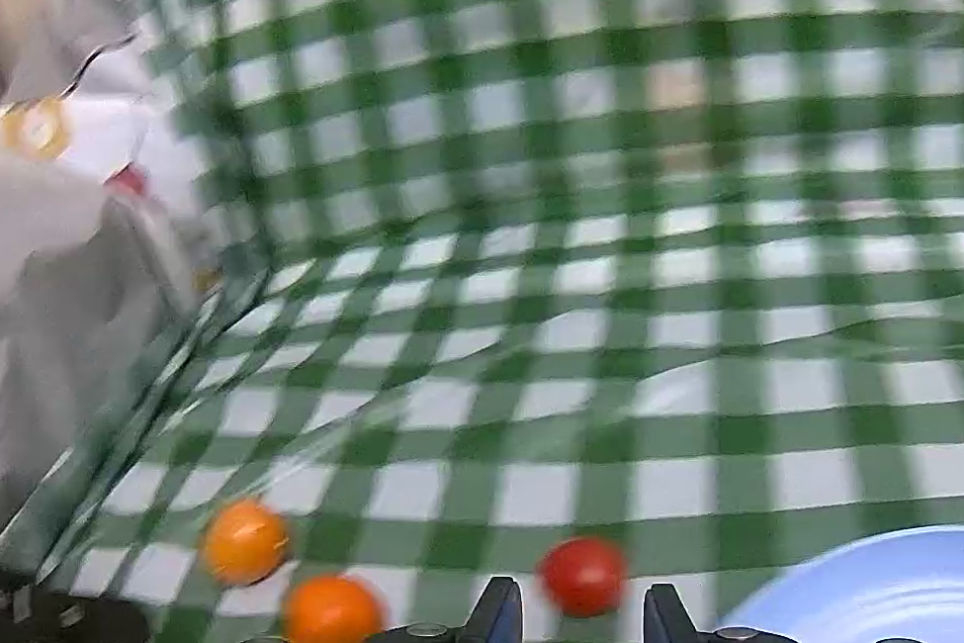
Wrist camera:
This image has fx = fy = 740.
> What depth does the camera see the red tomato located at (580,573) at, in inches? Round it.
Around 11 in.
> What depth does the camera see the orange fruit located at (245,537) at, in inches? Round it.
Around 12 in.
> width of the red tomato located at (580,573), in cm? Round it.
Around 3 cm.
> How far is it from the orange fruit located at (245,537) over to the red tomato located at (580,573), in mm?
Around 152 mm.
